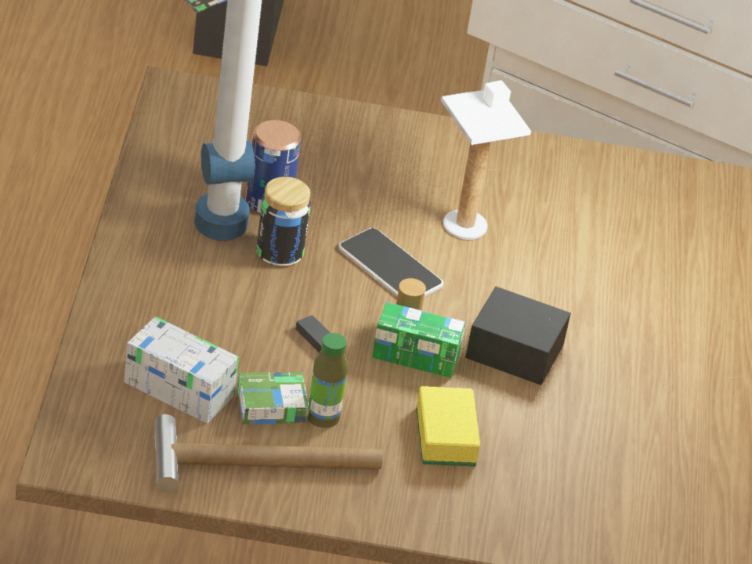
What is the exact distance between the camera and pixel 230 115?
355.5cm

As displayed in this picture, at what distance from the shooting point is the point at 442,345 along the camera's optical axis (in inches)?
137.40

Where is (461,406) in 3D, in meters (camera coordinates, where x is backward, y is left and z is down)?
(-3.425, -0.109, 0.159)

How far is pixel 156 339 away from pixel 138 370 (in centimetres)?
4.7

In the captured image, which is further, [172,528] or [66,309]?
[66,309]

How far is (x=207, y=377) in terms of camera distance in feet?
11.030

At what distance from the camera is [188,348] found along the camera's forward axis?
339.8 cm

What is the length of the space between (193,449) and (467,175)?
619 millimetres

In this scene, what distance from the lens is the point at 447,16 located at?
5.825m

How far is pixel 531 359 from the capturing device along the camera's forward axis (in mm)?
3512

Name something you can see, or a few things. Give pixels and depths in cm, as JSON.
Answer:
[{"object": "can", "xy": [272, 157], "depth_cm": 366.0}, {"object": "cube", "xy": [496, 94], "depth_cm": 363.2}]

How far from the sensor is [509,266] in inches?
146.06

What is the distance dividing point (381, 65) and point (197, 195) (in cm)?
195.9

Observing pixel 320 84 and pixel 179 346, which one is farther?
pixel 320 84

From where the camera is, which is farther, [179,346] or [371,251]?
[371,251]

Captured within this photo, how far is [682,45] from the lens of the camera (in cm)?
469.8

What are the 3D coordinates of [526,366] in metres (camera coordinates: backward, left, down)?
(-3.522, -0.196, 0.111)

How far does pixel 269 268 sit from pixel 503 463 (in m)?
0.457
